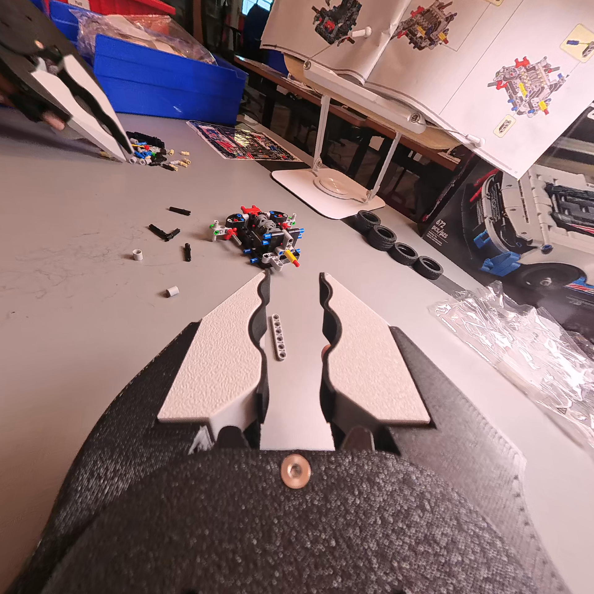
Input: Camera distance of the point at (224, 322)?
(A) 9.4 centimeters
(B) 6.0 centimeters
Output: A
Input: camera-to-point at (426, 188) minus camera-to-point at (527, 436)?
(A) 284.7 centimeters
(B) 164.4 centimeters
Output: B
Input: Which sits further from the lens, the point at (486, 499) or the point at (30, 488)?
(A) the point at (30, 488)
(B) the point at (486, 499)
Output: A
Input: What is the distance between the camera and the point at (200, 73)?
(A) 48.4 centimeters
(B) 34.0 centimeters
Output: A
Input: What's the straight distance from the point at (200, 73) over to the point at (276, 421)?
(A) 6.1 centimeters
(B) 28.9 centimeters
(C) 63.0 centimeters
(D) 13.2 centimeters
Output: C
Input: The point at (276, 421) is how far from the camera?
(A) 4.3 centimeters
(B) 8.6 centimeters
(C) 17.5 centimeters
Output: C
